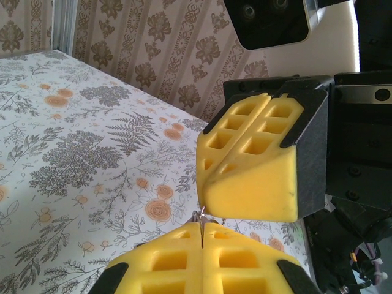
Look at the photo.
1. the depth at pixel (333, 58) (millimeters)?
Pixel (333, 58) sits about 127 mm away.
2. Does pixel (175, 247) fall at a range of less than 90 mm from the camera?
Yes
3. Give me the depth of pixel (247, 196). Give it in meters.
Depth: 0.093 m.
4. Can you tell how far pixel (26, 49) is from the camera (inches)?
Looks like 23.8 in.
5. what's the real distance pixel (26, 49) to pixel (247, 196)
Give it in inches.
approx 29.1 in
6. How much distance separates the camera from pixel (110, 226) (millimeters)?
Somewhere near 303 mm.
